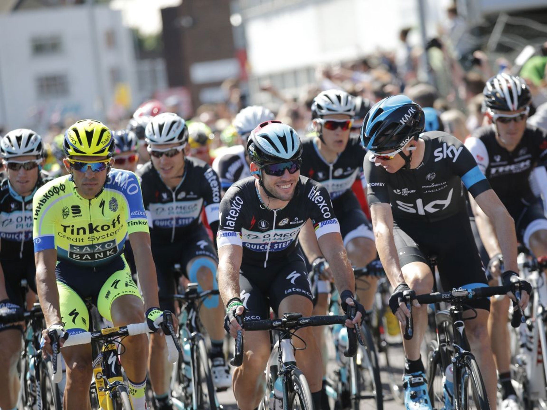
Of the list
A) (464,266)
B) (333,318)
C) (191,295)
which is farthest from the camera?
(191,295)

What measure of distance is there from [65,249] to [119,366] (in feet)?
5.31

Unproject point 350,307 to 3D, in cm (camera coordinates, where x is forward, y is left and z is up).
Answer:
(983, -45, -60)

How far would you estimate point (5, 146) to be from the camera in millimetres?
13617

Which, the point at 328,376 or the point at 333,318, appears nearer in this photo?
the point at 333,318

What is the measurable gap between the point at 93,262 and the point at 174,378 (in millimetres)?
2711

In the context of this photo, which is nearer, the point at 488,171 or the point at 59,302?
the point at 59,302

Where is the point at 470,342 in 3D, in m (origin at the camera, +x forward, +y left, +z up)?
(11.05, -1.29, -0.90)

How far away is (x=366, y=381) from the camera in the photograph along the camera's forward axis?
13945mm

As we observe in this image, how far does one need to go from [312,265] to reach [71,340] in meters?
3.99

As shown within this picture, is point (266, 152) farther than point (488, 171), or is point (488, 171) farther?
point (488, 171)

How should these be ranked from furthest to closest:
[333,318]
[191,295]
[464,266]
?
[191,295]
[464,266]
[333,318]

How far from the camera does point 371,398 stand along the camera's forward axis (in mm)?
13242

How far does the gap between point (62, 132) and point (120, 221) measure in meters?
29.9

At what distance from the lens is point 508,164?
13477 mm

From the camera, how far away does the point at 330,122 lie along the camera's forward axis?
48.2 feet

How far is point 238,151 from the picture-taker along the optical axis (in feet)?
53.7

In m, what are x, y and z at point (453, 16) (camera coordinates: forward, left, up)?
(30.03, -3.21, 3.37)

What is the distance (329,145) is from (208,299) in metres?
1.73

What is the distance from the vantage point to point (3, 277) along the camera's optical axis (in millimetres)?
12695

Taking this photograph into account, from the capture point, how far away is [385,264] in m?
10.7

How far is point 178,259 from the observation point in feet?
49.3

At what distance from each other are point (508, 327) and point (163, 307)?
134 inches
